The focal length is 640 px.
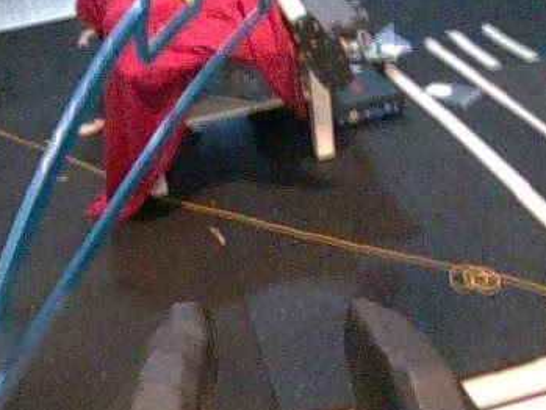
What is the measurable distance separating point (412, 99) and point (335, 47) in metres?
0.647

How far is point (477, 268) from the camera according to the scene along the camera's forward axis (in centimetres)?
126.1

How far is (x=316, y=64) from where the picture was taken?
4.173 feet

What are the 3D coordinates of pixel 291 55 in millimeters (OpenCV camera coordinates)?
(36, -302, 1317)

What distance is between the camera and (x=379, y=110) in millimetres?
1748

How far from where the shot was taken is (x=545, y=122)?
166.4cm

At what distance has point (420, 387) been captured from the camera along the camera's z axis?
0.075 metres

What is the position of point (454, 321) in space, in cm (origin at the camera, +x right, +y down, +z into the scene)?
(32.8, 21.3, 115.8)

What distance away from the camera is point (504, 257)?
127.9 centimetres

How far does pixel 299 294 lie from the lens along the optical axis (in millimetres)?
1249

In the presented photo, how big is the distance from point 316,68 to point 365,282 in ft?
1.422

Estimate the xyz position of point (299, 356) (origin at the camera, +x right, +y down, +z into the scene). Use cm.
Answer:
(4.7, 27.2, 112.7)

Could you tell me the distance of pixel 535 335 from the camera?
1114mm

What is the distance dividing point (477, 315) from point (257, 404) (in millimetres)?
435

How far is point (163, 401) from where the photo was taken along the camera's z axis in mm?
72
